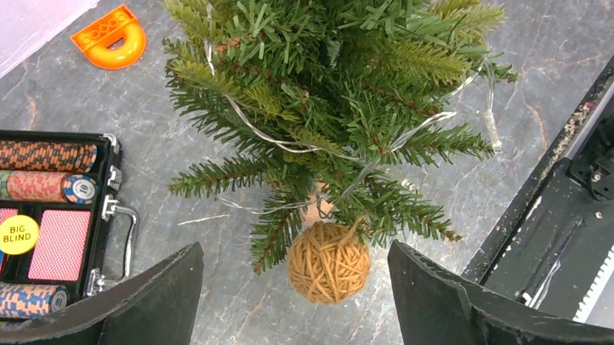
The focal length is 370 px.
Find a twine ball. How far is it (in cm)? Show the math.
Pixel: (329, 262)
Edges: (288, 265), (370, 260)
Size in pixels = sqrt((370 - 288)**2 + (265 - 260)**2) = 82 px
Real size ~ 5.2 cm
Distance = focal length * real size / size in pixels = 370 * 5.2 / 82 = 23.5 cm
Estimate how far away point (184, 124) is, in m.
0.539
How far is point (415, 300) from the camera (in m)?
0.117
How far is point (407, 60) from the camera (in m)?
0.189
